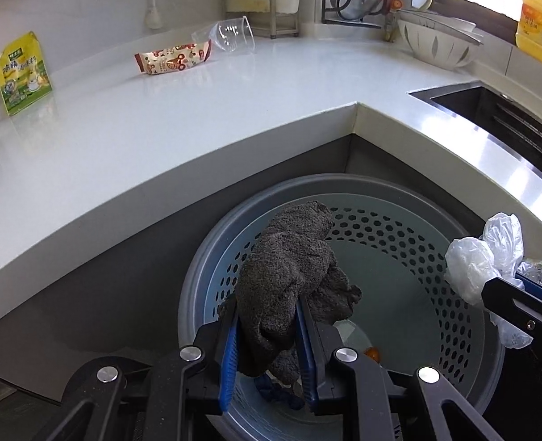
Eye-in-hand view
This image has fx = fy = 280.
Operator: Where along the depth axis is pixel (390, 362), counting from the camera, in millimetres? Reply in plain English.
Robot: Roughly 338 mm.
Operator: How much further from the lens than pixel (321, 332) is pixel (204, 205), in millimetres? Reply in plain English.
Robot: 121 mm, approximately.
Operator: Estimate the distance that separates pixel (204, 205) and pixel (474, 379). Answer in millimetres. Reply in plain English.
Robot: Somewhere around 264 mm.
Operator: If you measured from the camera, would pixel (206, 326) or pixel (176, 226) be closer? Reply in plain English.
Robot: pixel (206, 326)
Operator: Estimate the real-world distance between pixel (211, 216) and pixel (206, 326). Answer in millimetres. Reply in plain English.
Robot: Around 141 mm, point to point.
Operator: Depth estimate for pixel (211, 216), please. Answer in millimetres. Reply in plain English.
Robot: Looks like 227 mm.
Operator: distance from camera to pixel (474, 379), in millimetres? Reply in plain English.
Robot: 145 mm.
